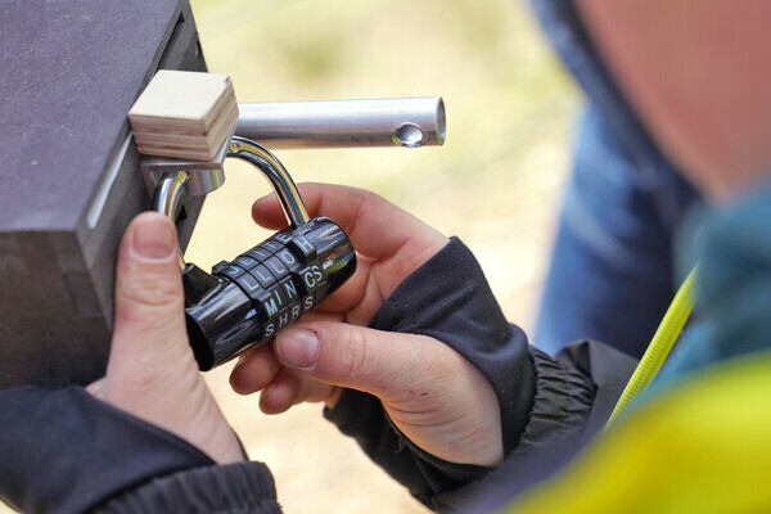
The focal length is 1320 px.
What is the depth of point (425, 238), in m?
0.536
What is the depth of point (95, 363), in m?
0.407
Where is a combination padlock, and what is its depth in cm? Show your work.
Pixel: (260, 270)
Endpoints: (203, 368), (298, 193)
Size in the image = √((298 − 203)² + (368 − 193)²) = 199 px
True size ≈ 6.6 cm
Depth = focal length × true size ÷ size in the image = 1320 × 6.6 ÷ 199 = 43.8 cm
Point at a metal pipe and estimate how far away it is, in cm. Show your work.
Pixel: (343, 122)
Endpoints: (235, 127), (443, 122)
Size in the image = √((443 − 235)² + (127 − 122)²) = 208 px
True size ≈ 7.4 cm
Depth = focal length × true size ÷ size in the image = 1320 × 7.4 ÷ 208 = 47.0 cm
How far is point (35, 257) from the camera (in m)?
0.376
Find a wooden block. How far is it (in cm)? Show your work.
Pixel: (184, 115)
Endpoints: (132, 129), (235, 100)
Size in the image = √((235 − 132)² + (129 − 100)²) = 107 px
True size ≈ 3.3 cm
Depth = focal length × true size ÷ size in the image = 1320 × 3.3 ÷ 107 = 40.7 cm
